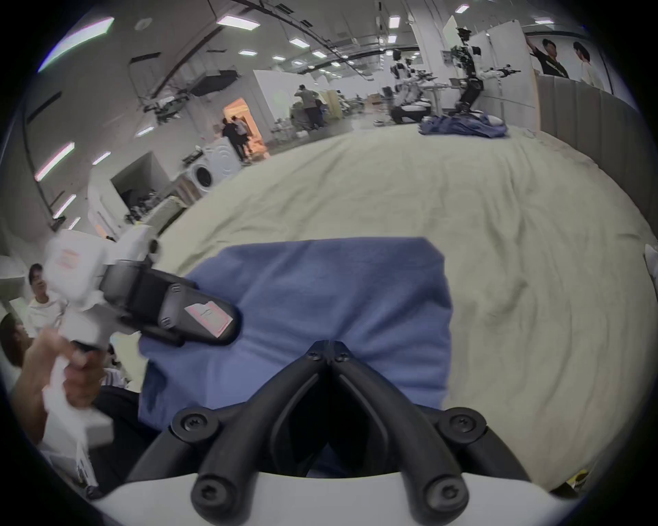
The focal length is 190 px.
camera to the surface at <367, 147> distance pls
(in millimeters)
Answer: 528 millimeters
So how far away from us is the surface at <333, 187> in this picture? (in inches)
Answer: 13.9 inches
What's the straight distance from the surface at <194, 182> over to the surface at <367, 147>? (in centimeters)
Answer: 303.8 centimeters
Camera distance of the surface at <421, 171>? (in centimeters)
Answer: 30.7 centimeters
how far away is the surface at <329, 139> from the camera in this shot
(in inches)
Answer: 33.2 inches
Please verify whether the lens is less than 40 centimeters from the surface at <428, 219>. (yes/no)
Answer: Yes
